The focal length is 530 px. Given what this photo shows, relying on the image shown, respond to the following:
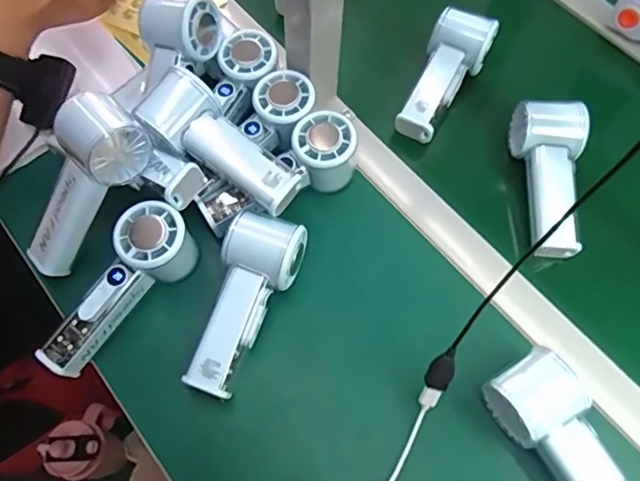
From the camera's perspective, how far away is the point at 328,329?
46.4cm

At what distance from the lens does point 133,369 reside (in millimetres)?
448

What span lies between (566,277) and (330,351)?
55.5 centimetres

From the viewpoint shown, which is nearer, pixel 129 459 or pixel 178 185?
pixel 178 185

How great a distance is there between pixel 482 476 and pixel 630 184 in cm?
48.6

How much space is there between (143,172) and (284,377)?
209 millimetres

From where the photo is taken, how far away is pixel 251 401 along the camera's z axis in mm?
436

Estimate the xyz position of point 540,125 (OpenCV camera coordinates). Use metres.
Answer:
(0.211, -0.109, 0.503)

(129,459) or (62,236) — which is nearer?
(62,236)

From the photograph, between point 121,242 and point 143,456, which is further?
point 143,456

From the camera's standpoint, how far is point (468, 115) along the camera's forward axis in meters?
0.82

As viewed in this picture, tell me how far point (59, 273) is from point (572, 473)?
436 millimetres

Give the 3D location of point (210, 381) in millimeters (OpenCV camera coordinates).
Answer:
(-85, 109, 408)

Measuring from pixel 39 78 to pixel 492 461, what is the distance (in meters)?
0.59

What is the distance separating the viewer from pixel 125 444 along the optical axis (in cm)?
107.2

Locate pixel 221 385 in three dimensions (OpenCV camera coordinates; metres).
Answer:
(-0.077, 0.113, 0.409)

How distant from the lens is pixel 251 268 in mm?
435

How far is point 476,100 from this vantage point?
2.632ft

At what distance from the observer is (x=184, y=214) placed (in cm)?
45.9

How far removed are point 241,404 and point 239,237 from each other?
0.453 feet

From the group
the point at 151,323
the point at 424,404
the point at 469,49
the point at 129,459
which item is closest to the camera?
the point at 424,404

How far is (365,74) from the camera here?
0.91 m

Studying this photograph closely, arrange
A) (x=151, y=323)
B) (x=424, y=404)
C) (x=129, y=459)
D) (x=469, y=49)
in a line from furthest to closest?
(x=129, y=459) → (x=469, y=49) → (x=151, y=323) → (x=424, y=404)
